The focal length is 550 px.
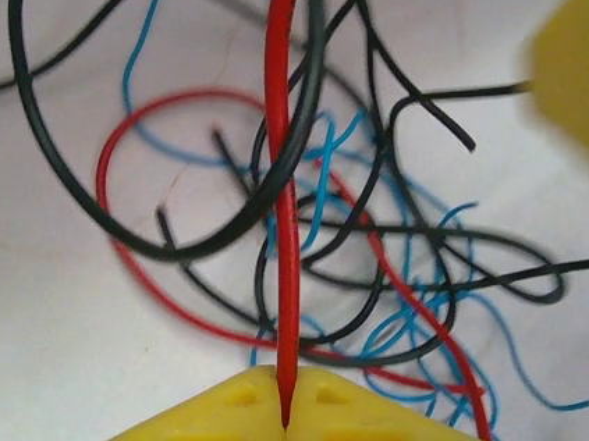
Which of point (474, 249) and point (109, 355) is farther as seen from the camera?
point (474, 249)

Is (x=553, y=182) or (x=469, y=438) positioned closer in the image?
(x=469, y=438)

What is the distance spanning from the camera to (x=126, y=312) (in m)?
0.17

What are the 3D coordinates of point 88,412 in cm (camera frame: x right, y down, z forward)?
(-6.2, 5.8, 16.5)

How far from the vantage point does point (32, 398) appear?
0.526 feet

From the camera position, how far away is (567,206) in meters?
0.24

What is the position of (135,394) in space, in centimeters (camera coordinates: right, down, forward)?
(-4.9, 5.4, 17.0)

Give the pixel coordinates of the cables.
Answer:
[391,266]

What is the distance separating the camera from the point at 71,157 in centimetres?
17.3

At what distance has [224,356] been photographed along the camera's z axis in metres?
0.18

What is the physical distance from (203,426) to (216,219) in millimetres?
119

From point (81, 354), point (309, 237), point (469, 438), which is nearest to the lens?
point (469, 438)

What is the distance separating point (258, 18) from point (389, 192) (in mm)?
83

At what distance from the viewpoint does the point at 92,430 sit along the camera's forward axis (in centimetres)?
16.5

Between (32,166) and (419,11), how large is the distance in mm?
165

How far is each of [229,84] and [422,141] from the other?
3.19 inches

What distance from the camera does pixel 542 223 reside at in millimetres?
235

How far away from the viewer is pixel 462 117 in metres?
0.23
